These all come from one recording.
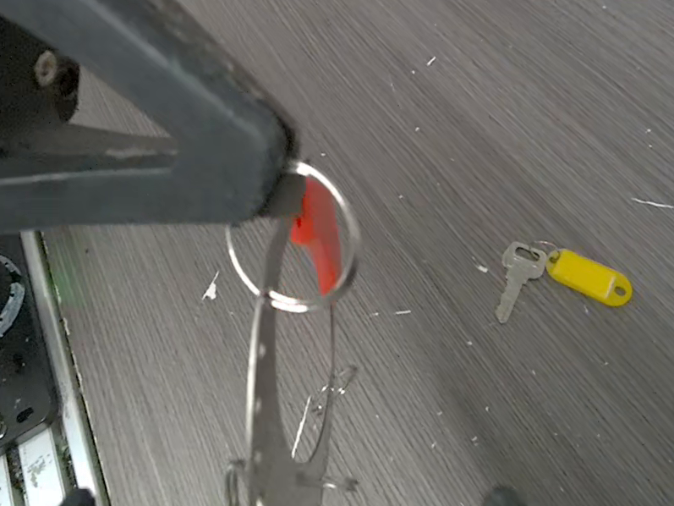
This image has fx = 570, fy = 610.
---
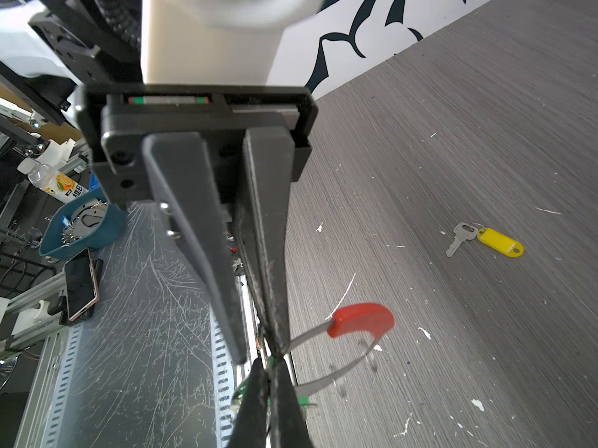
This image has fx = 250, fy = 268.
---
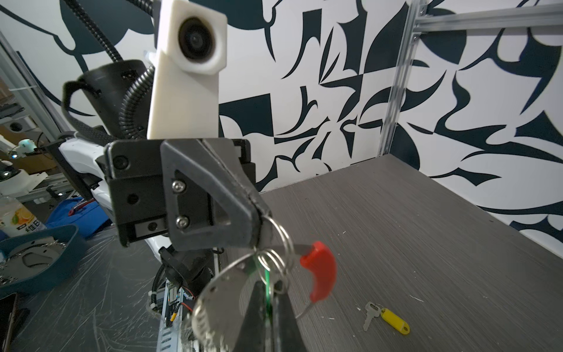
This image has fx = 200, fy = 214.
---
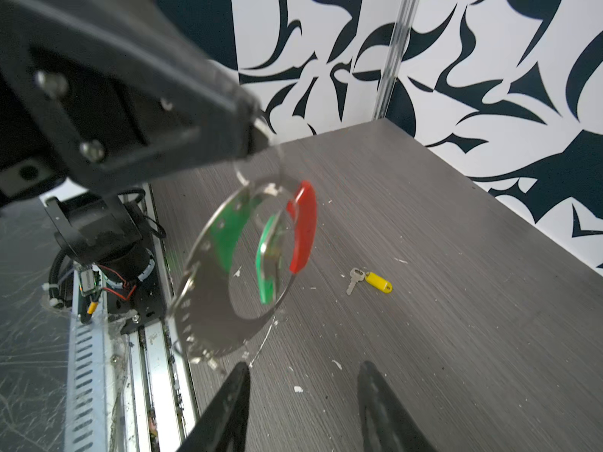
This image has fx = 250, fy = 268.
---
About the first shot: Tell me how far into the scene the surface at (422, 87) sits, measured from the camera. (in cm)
44.7 centimeters
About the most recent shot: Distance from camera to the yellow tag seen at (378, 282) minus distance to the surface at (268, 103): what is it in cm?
-26.2 centimeters
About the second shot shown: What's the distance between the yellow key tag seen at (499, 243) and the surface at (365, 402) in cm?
25.3 centimeters
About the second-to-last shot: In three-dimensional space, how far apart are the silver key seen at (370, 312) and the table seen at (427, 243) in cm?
23.3 centimeters
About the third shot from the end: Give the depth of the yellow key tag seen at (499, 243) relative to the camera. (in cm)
35.4 centimeters
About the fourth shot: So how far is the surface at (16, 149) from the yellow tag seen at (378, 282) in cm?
42.3 centimeters
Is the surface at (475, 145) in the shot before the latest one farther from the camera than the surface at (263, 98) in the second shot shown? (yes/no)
yes
